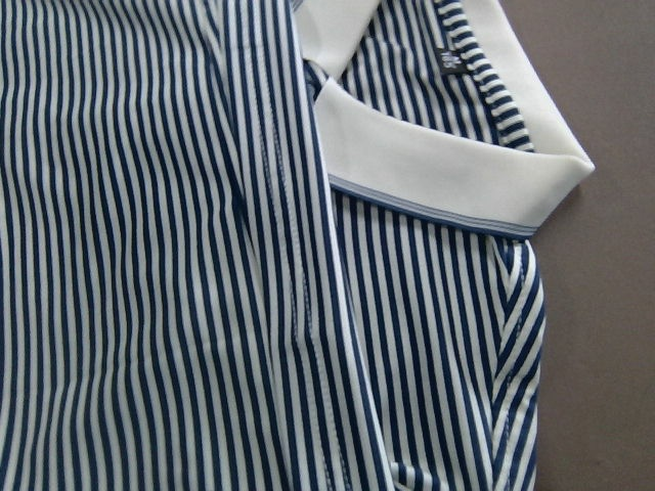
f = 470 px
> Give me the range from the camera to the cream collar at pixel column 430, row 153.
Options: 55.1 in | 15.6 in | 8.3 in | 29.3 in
8.3 in
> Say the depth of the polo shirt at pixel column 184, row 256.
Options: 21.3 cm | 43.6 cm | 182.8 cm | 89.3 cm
21.3 cm
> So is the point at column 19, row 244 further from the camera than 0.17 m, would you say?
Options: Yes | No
Yes
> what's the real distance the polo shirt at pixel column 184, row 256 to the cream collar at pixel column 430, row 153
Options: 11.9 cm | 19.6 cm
11.9 cm
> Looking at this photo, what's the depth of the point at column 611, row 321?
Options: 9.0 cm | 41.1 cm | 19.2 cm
19.2 cm
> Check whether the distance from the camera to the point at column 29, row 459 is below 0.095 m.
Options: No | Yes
No
